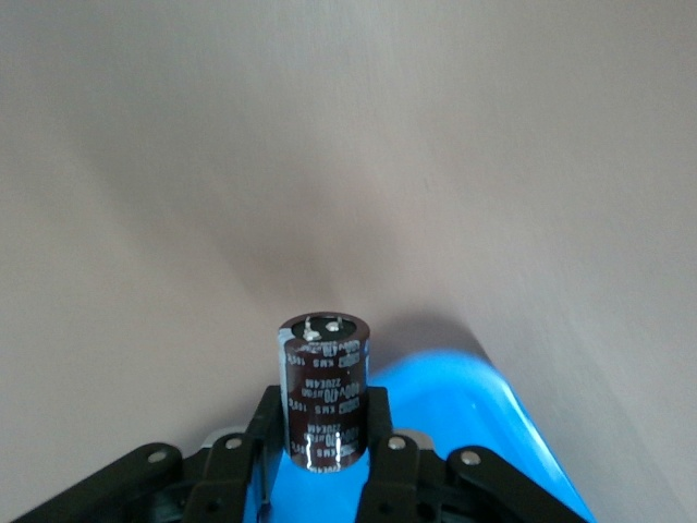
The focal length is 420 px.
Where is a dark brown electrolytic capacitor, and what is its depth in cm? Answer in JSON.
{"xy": [322, 381], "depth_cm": 13.1}
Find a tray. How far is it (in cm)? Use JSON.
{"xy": [478, 426], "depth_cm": 23.1}
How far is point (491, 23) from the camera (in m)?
0.196
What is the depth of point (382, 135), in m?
0.212
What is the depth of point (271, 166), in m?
0.221
